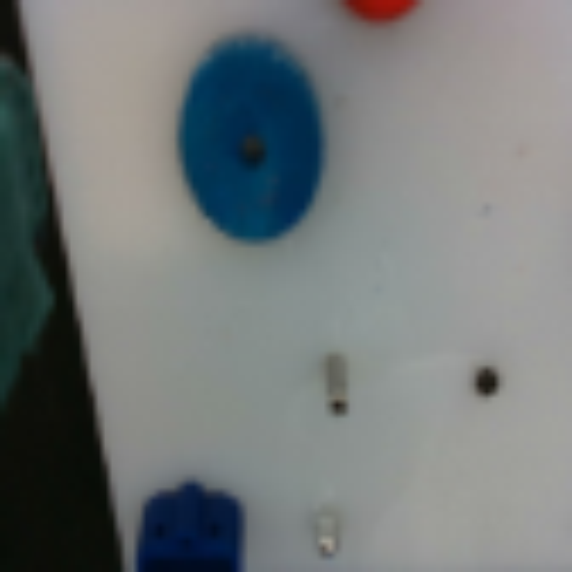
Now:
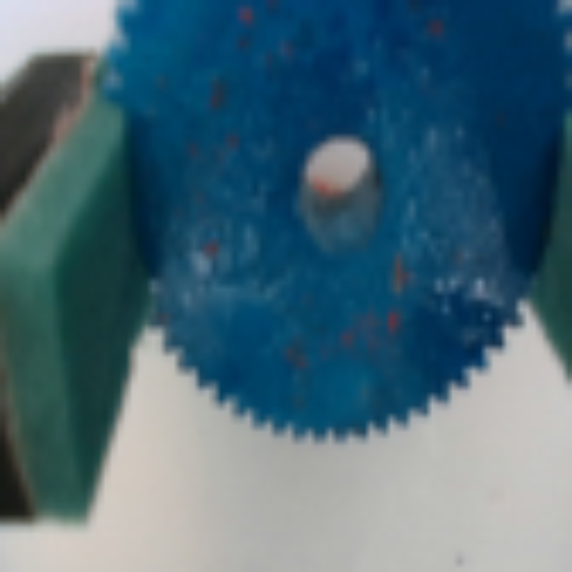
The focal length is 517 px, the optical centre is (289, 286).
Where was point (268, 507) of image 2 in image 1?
out of view
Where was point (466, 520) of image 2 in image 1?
out of view
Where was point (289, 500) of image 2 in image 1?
out of view
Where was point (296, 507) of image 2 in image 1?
out of view
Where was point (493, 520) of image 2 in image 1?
out of view
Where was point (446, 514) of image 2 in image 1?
out of view
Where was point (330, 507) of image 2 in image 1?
out of view
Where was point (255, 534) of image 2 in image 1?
out of view
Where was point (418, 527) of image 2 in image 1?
out of view
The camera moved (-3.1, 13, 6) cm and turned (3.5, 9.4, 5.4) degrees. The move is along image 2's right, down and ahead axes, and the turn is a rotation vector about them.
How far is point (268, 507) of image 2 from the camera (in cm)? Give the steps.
Same point in image 1: out of view, so can't triangulate
Depth ~ 32.5 cm
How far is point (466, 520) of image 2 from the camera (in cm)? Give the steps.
Same point in image 1: out of view, so can't triangulate
Depth ~ 33.7 cm
